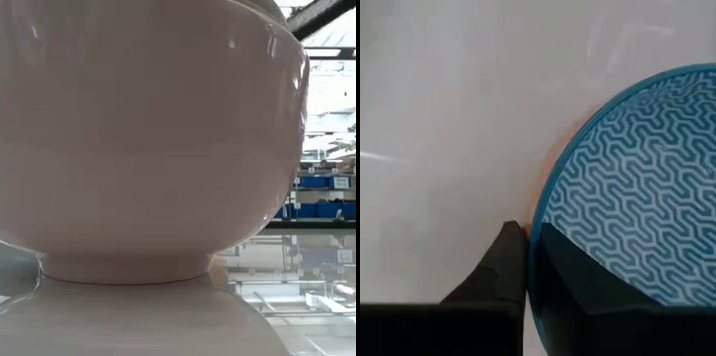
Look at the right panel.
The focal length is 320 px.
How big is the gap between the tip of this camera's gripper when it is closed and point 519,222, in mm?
89

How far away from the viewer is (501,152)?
0.658ft

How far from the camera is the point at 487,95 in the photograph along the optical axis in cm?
20.3

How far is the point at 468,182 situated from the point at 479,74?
0.229ft

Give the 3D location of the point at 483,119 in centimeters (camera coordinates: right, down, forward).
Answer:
(-3.5, -3.6, 20.0)

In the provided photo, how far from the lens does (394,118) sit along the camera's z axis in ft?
0.611

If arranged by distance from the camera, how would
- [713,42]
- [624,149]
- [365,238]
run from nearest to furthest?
1. [624,149]
2. [365,238]
3. [713,42]

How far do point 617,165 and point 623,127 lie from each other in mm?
15

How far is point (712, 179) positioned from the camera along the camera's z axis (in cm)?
14.9

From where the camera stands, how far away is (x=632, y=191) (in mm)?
140

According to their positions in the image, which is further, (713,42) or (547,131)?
(713,42)

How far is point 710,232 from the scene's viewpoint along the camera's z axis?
14.8 centimetres

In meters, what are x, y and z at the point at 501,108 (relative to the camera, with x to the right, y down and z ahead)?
(-0.024, -0.044, 0.204)

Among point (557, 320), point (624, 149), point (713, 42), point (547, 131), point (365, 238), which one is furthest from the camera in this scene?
point (713, 42)

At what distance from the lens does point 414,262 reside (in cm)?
17.9

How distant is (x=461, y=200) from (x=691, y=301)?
126 mm

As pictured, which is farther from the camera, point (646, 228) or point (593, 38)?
point (593, 38)

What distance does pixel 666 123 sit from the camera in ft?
0.456

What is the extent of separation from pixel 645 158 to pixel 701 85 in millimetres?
34

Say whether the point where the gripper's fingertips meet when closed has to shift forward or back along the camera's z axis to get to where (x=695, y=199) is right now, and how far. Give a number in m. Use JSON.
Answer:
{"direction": "forward", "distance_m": 0.038}

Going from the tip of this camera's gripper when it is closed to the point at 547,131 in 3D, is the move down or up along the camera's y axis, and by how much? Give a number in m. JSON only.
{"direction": "up", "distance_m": 0.048}

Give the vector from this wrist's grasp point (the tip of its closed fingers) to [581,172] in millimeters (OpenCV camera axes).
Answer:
(21, -21, 21)

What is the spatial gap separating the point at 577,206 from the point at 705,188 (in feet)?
0.196

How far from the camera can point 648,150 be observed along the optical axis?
0.462 ft

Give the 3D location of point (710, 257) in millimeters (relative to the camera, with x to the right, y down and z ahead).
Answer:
(72, 34, 147)

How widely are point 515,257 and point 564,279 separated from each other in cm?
1.4

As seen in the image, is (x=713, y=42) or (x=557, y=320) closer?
(x=557, y=320)
